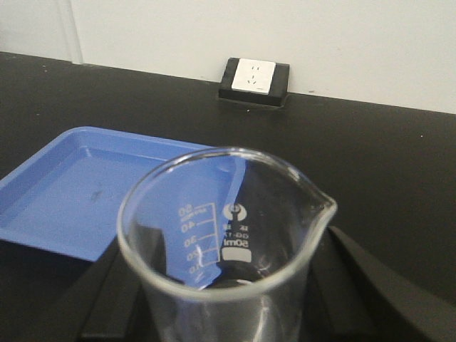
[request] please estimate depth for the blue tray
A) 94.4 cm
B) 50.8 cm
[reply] B
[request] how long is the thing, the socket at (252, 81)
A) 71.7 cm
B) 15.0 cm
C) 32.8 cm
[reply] B
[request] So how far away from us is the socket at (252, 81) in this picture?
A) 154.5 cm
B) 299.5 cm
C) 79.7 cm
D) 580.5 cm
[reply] C
